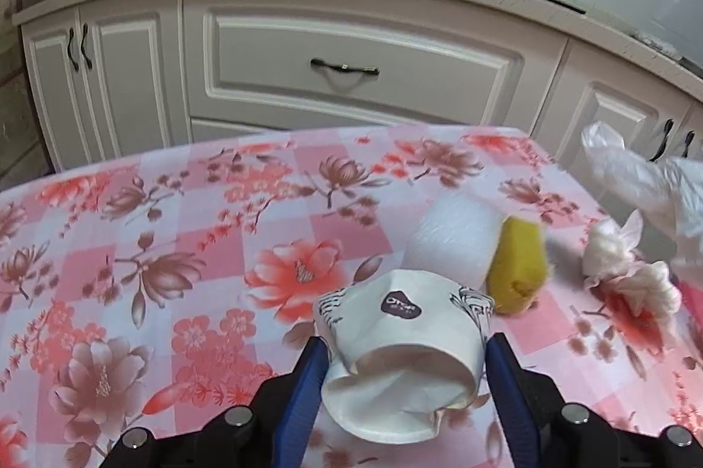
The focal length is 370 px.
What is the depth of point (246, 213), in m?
0.291
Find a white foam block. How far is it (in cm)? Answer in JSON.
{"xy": [457, 237], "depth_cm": 22.2}
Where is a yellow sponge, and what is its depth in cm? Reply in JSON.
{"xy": [517, 273], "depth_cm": 23.6}
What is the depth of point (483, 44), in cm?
54.9
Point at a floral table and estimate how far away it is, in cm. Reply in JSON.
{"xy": [110, 279], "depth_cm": 21.5}
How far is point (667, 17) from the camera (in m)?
0.805
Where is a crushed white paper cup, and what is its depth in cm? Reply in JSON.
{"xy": [403, 345], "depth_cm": 10.0}
